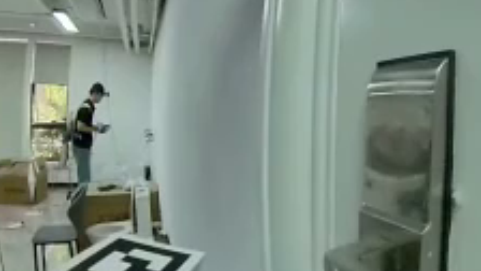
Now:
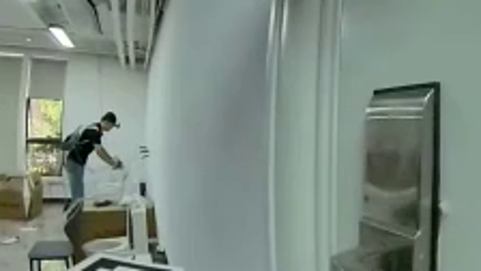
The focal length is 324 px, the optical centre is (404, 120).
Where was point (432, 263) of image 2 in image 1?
[442, 260]
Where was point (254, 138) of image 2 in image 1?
[250, 119]
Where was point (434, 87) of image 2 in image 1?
[449, 56]
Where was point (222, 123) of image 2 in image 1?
[220, 104]
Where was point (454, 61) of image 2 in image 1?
[472, 25]
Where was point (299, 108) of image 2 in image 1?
[295, 85]
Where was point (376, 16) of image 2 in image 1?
out of view
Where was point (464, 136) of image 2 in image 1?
out of view
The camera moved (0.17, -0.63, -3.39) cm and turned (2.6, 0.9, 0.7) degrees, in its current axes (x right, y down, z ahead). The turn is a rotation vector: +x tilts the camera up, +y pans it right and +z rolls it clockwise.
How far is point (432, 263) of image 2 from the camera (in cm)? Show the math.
In image 1: (442, 260)
Lens distortion: too large to triangulate
Depth ≈ 21.4 cm
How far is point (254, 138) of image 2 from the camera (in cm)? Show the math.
In image 1: (250, 119)
Lens distortion: too large to triangulate
Depth ≈ 47.5 cm
